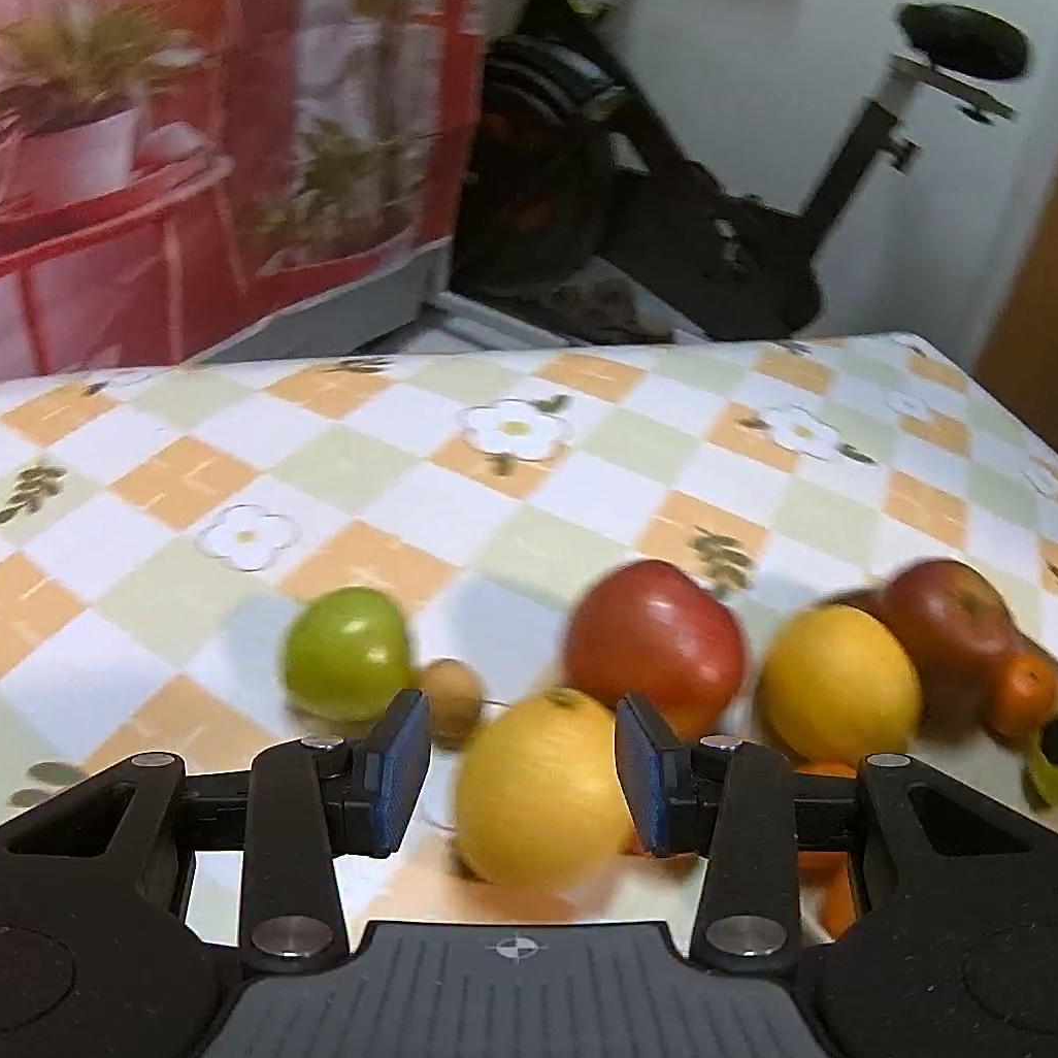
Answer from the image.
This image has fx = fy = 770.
Using only one horizontal arrow key, which one, right or left, walks a crosshair from the lemon-yellow fruit at (542, 814) onto the green fruit at (348, 660)?

Left.

Once the image is turned upside down by a half-turn rotation, is the red apple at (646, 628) on the right or left of the green fruit at (348, 660)?

Left.

